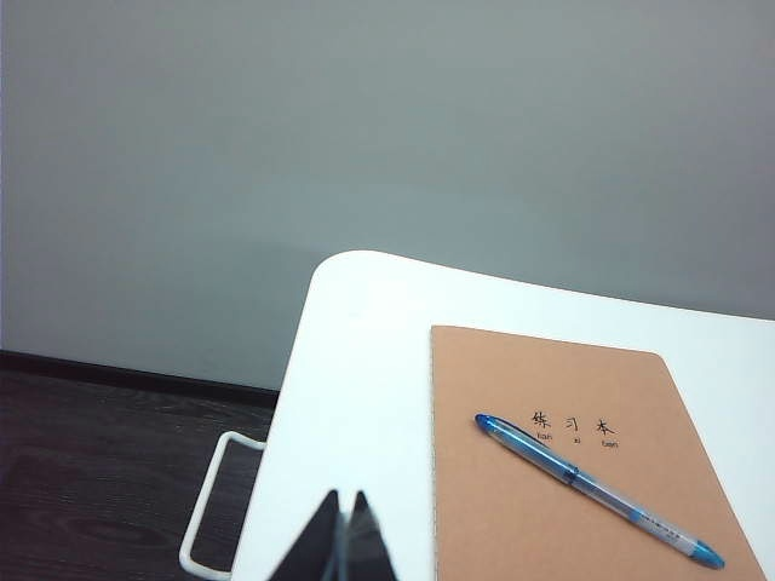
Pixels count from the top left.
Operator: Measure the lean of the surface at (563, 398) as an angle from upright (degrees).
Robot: 90 deg
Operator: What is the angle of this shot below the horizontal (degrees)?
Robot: 38 deg
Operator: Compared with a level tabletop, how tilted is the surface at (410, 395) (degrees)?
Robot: 0 deg
